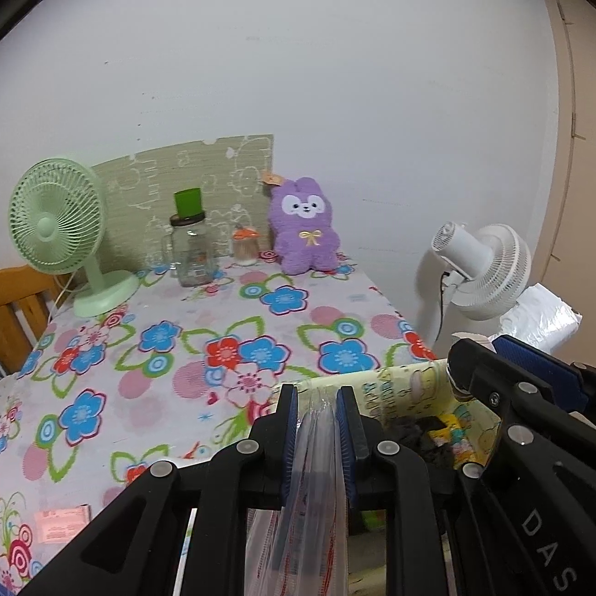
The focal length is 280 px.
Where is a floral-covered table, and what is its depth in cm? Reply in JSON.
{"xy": [183, 366], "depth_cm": 34.9}
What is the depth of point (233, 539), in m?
0.044
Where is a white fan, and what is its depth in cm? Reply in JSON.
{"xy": [485, 270], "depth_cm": 63.6}
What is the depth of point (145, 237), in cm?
56.4
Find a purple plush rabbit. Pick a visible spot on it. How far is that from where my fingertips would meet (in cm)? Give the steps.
Where the fingertips would meet: at (313, 394), depth ≈ 13.1 cm
Purple plush rabbit: at (304, 229), depth ≈ 54.2 cm
Forward = object depth − fingertip depth = 54.2 − 13.1 = 41.1 cm
Right of the fingertips ≈ -1.9 cm
Down from the fingertips ≈ -21.6 cm
Straight-line distance = √(forward² + right² + down²) = √(41.1² + (-1.9)² + (-21.6)²) = 46.5 cm
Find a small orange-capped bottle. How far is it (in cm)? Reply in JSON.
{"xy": [245, 245], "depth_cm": 56.9}
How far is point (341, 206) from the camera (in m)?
0.664
